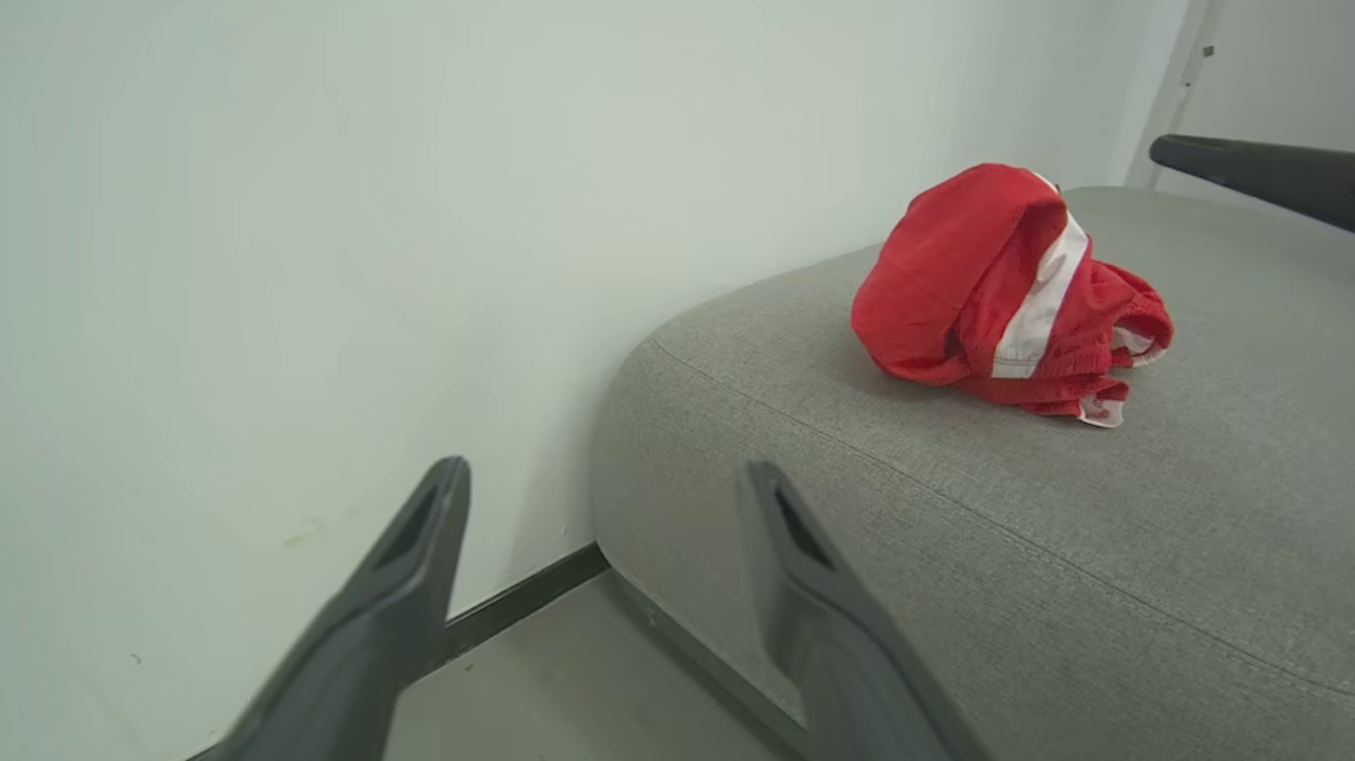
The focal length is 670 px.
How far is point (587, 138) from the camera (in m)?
0.504
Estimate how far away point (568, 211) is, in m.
0.523
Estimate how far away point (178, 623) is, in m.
0.459
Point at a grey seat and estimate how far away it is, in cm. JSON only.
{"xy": [1175, 585], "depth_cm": 31.9}
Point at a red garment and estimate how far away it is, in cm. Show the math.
Location: (998, 314)
Edge pixels: (895, 230), (1110, 368)
Apparent size = √((1110 − 895)² + (368 − 230)²) = 255 px
True size ≈ 14.8 cm
Depth = focal length × true size / apparent size = 670 × 14.8 / 255 = 38.9 cm
